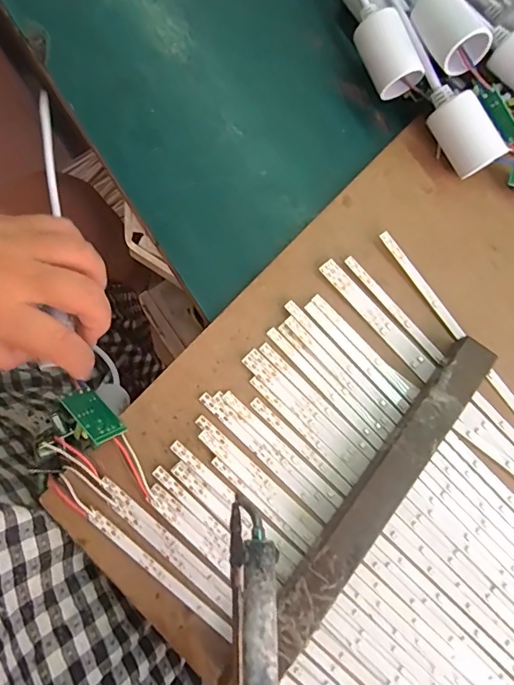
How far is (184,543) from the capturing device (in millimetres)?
244

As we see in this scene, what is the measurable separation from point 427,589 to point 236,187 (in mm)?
247

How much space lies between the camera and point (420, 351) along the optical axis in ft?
0.895

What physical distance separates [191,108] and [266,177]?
6.6 centimetres

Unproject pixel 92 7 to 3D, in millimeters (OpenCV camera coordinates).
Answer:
(-111, -228, 295)

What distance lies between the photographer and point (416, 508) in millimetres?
260

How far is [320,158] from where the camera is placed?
0.949ft

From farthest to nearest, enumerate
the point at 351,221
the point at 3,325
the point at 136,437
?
the point at 351,221
the point at 136,437
the point at 3,325

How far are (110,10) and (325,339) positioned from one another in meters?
0.262

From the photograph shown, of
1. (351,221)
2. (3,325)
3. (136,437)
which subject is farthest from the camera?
(351,221)

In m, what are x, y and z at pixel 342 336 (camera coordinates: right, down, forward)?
(0.048, -0.004, 0.268)

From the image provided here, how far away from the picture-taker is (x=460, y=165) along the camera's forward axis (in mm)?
275

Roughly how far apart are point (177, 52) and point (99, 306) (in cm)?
17.9

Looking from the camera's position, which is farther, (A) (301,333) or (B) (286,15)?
(B) (286,15)

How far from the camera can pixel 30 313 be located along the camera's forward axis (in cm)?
22.8

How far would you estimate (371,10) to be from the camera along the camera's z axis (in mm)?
271

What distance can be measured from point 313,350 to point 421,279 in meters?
0.077

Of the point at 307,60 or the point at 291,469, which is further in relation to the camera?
the point at 307,60

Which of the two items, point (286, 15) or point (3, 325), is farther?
point (286, 15)

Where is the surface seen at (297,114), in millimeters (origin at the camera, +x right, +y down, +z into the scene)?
(25, -147, 293)

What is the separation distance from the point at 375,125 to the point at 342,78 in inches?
1.61

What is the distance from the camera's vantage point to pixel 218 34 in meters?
0.297

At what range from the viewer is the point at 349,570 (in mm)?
235
